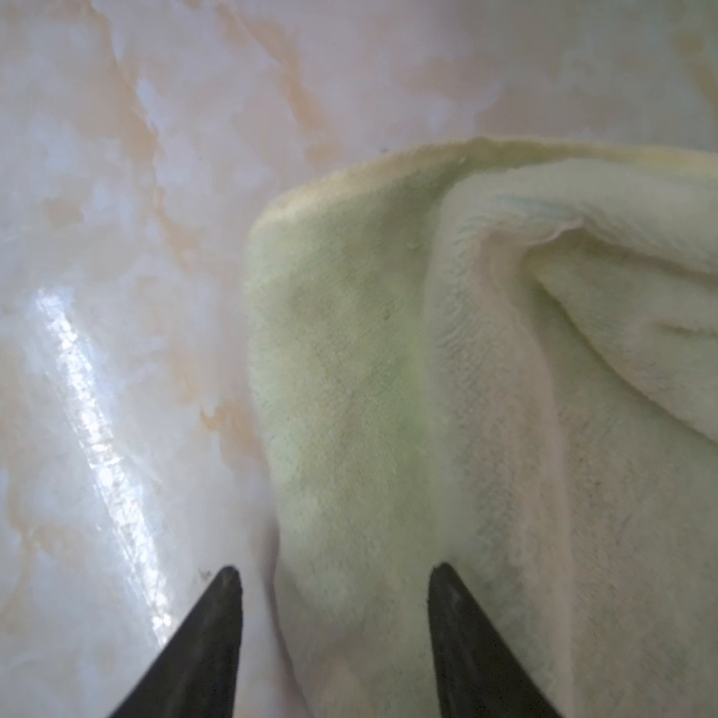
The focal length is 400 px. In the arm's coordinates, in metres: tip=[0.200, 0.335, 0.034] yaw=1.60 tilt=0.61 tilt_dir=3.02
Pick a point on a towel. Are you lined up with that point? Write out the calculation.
Towel: pixel (581, 360)
Where the gripper would land if lowered straight down: (323, 565)
Gap right in the image ≈ 0.082 m
Gap up in the image ≈ 0.054 m
Image right, in the arm's axes = (cos(yaw), sin(yaw)) = (cos(1.60), sin(1.60)) = (-0.029, 1.000)
Image up, in the arm's axes = (-sin(yaw), cos(yaw)) = (-1.000, -0.029)
Move = gap right × image right + gap up × image up = 0.082 × (-0.029, 1.000) + 0.054 × (-1.000, -0.029) = (-0.056, 0.080) m
Goal = tip + move = (0.200, 0.335) + (-0.056, 0.080) = (0.144, 0.415) m
Distance to move = √((-0.056)² + 0.080²) = 0.098 m
Lined up (within 0.02 m)? 0.098 ≥ 0.02, so no
